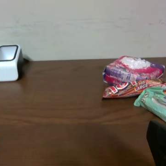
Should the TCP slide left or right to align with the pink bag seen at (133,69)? right
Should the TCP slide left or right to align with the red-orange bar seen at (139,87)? right
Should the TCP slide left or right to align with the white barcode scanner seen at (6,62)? left
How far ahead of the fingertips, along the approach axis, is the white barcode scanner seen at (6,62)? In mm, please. 370 mm
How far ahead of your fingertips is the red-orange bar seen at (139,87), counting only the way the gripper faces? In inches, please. 9.5 in
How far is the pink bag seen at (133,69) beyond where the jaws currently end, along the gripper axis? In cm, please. 29.0 cm
